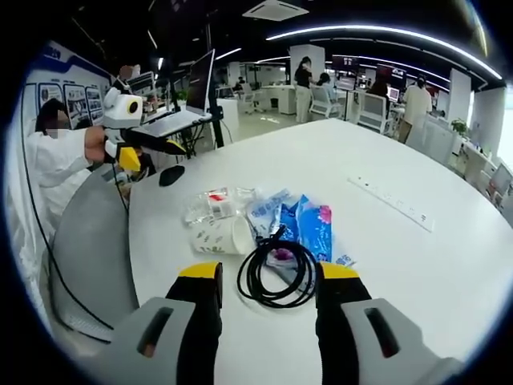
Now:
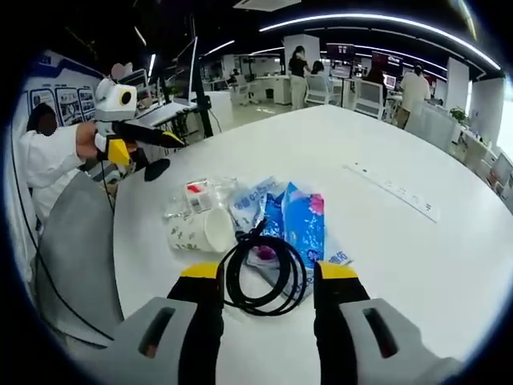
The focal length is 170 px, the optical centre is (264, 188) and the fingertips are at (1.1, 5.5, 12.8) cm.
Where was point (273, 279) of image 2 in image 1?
[289, 277]
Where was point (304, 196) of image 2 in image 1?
[314, 207]
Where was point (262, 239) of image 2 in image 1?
[281, 243]
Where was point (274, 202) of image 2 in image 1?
[288, 211]
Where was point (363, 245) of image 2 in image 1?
[365, 250]
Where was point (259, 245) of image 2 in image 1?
[277, 248]
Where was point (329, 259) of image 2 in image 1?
[335, 260]
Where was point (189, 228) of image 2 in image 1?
[216, 232]
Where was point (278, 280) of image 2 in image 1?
[296, 277]
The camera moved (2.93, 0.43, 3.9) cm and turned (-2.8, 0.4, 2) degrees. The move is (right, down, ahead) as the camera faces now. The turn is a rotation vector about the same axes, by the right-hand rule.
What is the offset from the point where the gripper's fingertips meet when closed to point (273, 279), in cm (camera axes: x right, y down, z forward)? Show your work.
Same point in image 1: (289, 277)
Lens distortion: too large to triangulate
Depth ~ 19.8 cm
Right of the camera ~ 1.2 cm
Down from the camera ~ 11.9 cm
From the fingertips = (right, down, depth) - fingertips = (1.2, 11.9, 19.8) - (1.1, 5.5, 12.8) = (0.1, 6.4, 7.0) cm
Between the fingers? no
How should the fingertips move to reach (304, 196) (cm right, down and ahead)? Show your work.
Same point in image 1: (314, 207)
Lens distortion: small
Without the rotation = (314, 207) rotated by (2.8, -0.4, -2) degrees = (313, 197)
Parallax in x = 313 - 304 = 9 px, too small to triangulate
Depth ~ 27.7 cm
Right of the camera = (x - centre x) * depth / focal length = (304 - 264) * 27.7 / 170 = 6.5 cm
Down from the camera = (y - centre y) * depth / focal length = (196 - 188) * 27.7 / 170 = 1.3 cm
From the fingertips = (right, down, depth) - fingertips = (6.5, 1.3, 27.7) - (1.1, 5.5, 12.8) = (5.4, -4.2, 14.9) cm
Between the fingers? no
